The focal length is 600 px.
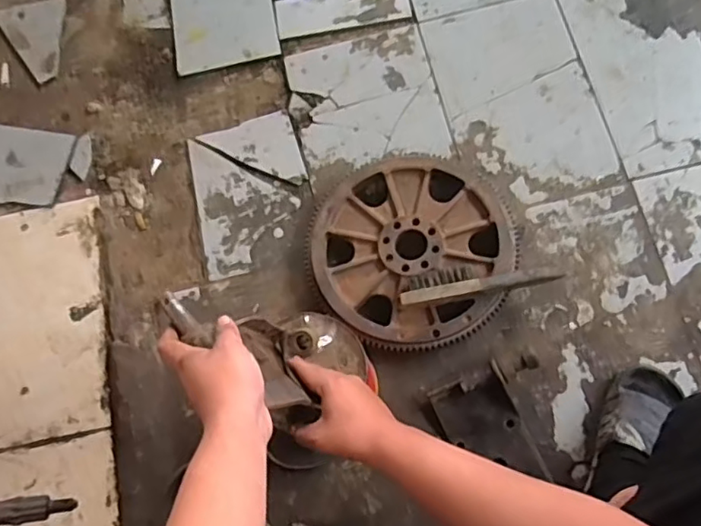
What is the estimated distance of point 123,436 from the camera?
34.90 inches

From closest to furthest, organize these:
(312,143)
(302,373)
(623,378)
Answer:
(302,373) < (623,378) < (312,143)

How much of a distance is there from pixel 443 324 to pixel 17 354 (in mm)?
662

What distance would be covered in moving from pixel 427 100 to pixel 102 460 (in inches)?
29.60

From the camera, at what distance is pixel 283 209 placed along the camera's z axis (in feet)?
3.208

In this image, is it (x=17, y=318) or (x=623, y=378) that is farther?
(x=17, y=318)

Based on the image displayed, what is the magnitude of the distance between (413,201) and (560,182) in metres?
0.233

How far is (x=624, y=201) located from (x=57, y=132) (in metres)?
0.934

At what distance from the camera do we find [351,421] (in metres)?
0.587

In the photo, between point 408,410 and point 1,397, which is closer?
point 408,410

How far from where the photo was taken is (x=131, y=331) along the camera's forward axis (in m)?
0.929

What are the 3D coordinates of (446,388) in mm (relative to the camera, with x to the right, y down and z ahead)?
(135, 175, 816)

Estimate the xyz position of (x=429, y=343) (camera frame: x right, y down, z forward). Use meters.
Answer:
(0.114, 0.117, 0.842)

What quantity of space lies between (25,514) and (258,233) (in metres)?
0.486

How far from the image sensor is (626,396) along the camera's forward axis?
0.751 meters

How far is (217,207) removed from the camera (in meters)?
0.984

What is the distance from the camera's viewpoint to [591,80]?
37.82 inches

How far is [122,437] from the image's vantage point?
2.915 feet

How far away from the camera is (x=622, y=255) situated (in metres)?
0.865

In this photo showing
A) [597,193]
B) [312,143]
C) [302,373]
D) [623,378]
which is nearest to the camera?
[302,373]

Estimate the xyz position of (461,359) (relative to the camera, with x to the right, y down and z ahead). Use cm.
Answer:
(16.2, 14.0, 85.0)

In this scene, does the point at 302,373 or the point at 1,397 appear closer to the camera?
the point at 302,373

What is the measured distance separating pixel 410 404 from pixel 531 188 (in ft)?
1.263
